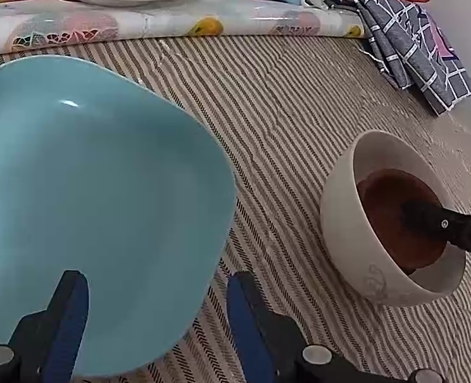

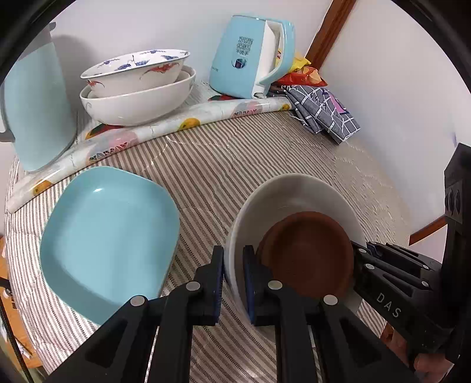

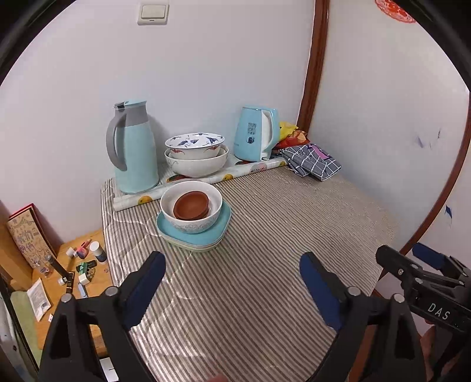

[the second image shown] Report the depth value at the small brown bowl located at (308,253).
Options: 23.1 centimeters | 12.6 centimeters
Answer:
12.6 centimeters
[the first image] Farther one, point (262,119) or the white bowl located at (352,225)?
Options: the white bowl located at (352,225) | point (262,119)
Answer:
point (262,119)
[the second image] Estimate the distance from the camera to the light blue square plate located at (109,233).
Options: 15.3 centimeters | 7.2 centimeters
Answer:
15.3 centimeters
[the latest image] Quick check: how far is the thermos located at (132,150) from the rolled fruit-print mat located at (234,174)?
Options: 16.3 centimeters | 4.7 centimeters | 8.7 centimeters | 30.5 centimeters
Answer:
30.5 centimeters
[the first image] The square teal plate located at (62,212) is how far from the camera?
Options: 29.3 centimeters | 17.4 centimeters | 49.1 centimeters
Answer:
17.4 centimeters
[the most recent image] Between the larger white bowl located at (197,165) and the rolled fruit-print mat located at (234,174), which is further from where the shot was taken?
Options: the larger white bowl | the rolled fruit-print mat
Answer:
the rolled fruit-print mat
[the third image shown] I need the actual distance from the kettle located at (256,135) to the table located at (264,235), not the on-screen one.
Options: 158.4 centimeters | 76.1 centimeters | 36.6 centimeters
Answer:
36.6 centimeters
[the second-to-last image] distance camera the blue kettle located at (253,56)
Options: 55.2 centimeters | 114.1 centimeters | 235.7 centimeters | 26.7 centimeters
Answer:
26.7 centimeters
